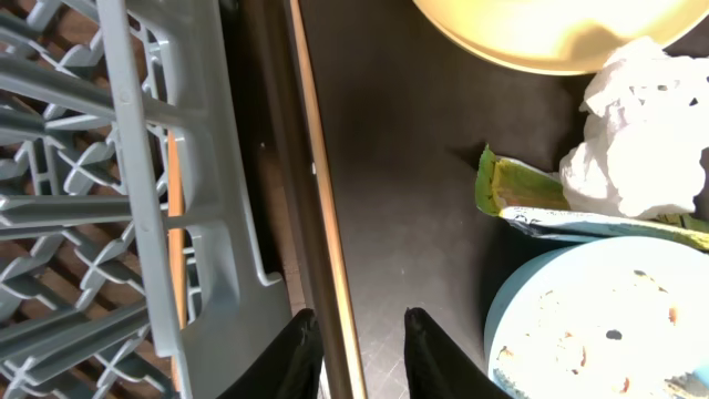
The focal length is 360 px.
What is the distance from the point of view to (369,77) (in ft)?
0.651

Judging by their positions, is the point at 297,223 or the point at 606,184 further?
the point at 297,223

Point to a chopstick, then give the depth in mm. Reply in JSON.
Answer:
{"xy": [322, 200], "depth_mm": 200}

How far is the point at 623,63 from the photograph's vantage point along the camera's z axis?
15.3cm

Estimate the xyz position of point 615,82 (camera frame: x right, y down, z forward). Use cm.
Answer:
(11.1, -5.1, 15.3)

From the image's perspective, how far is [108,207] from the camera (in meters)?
0.160

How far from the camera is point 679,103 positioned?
0.152m

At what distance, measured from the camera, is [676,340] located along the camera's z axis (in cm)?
17.7

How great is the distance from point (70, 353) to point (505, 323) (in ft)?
0.557

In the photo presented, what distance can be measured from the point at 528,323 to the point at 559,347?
0.061 ft

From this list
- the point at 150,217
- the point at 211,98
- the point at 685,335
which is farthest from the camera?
the point at 685,335

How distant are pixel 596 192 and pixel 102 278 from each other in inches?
10.14

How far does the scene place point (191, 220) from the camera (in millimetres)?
132

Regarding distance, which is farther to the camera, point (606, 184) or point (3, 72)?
point (606, 184)

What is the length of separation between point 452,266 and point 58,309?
215 millimetres

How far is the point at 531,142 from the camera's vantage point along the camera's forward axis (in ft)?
0.639

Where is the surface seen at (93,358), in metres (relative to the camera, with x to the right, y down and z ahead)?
(-0.153, 0.092, 0.207)

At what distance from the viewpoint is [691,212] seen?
189mm
